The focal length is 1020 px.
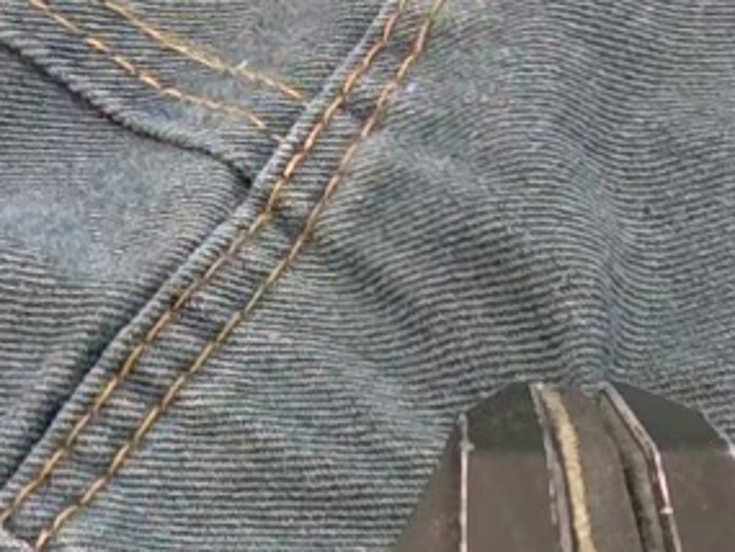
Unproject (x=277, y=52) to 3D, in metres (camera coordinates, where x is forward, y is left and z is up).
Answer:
(0.129, 0.011, 0.027)

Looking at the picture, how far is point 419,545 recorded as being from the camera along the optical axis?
65 mm

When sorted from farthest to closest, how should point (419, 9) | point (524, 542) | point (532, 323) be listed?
point (419, 9)
point (532, 323)
point (524, 542)

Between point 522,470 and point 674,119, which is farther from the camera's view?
point 674,119

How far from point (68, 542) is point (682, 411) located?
0.055 m

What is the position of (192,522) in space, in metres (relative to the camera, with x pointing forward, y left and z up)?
(0.093, 0.016, -0.023)

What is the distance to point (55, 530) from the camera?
0.093 meters

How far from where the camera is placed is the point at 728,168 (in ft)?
0.342

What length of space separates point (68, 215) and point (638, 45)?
2.59 inches

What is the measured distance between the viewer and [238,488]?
95 millimetres

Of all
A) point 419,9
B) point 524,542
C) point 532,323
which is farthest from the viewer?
point 419,9

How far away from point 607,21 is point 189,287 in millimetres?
55

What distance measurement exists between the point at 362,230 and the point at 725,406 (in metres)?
0.042

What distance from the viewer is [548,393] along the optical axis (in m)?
0.083

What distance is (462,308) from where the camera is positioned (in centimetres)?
10.0

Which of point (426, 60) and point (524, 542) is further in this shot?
point (426, 60)

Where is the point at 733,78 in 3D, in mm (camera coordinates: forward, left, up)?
(112, -41, 22)

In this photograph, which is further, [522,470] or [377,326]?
[377,326]

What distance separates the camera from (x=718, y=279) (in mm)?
95

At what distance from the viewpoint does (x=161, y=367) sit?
0.336 ft

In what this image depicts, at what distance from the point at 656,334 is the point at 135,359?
0.051m

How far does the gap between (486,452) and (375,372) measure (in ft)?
0.095

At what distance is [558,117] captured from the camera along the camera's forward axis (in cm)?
11.3
